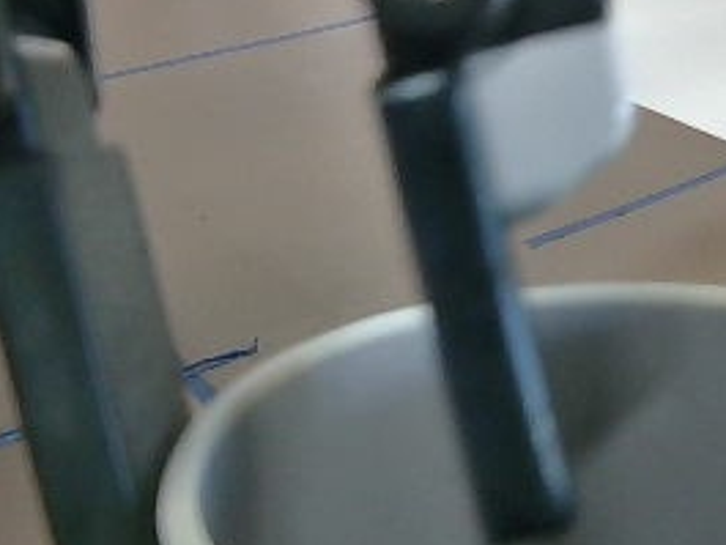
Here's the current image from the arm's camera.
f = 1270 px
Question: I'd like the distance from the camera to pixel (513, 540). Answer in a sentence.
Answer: Along the camera's viewing axis, pixel (513, 540) is 115 mm out.

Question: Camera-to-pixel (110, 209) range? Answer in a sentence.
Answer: The distance from the camera to pixel (110, 209) comes out to 124 mm.

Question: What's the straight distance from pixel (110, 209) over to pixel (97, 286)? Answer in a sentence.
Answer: In the real scene, pixel (110, 209) and pixel (97, 286) are separated by 9 mm, point to point.

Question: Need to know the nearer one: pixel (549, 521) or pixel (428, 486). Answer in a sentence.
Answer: When pixel (549, 521) and pixel (428, 486) are compared by distance to the camera, the closer is pixel (549, 521).

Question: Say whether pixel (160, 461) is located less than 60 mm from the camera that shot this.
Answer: No

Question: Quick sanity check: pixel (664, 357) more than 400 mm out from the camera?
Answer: No

